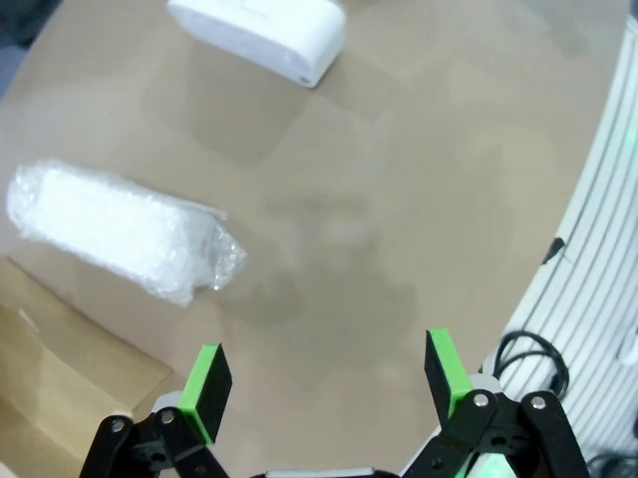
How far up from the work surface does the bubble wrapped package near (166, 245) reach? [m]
around 0.082 meters

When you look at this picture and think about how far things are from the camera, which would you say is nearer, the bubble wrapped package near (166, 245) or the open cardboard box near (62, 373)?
the bubble wrapped package

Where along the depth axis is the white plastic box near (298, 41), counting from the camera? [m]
around 0.214 meters

